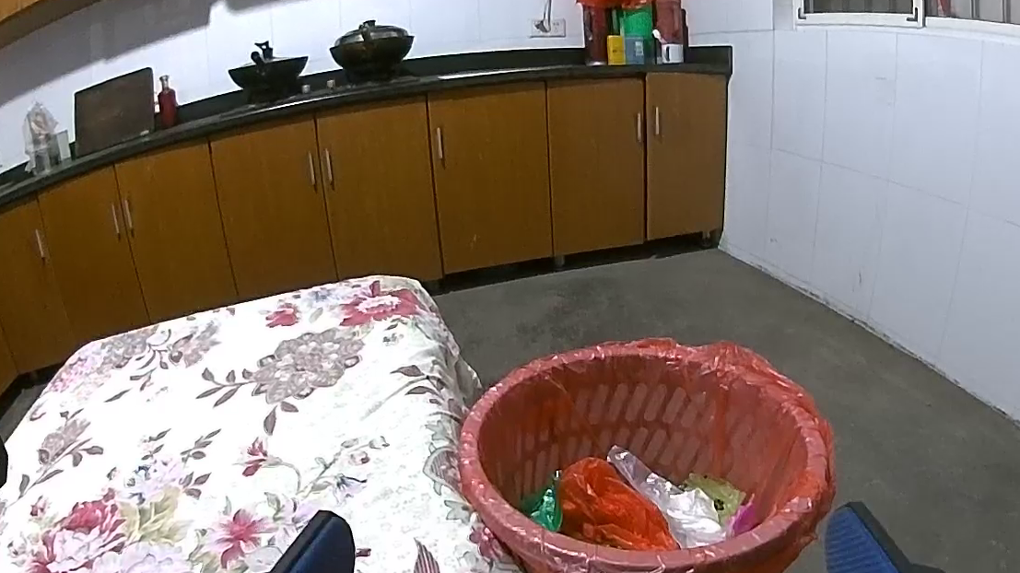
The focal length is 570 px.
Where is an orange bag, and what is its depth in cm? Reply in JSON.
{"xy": [604, 508], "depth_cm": 45.7}
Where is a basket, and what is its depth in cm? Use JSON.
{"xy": [544, 426], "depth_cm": 51.7}
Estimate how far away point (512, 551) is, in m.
0.338
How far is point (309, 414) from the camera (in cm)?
45.4
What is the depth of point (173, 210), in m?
1.474
